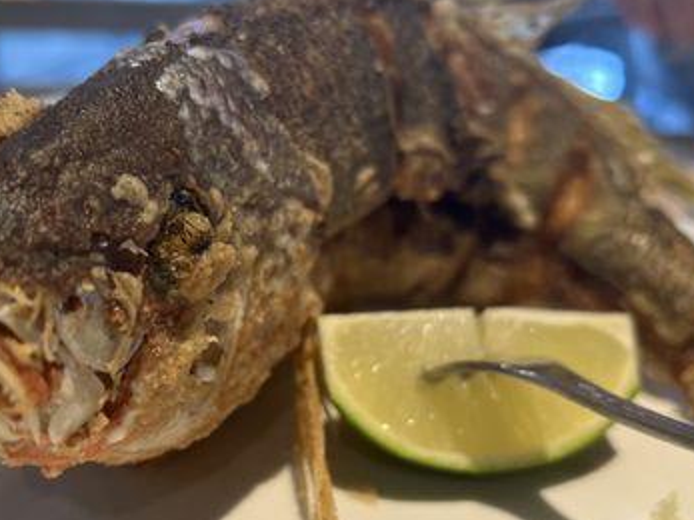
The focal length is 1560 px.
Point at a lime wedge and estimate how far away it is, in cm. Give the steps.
Position in the image: (477, 401)
Edge pixels: (325, 377), (637, 385)
Apparent size = √((637 − 325)² + (385 − 377)²) = 312 px
Actual size ≈ 5.3 cm
Distance from the camera = focal length × actual size / apparent size = 1560 × 5.3 / 312 = 26.5 cm
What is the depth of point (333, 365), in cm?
26.2
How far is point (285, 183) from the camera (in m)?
0.246
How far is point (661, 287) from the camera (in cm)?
29.5
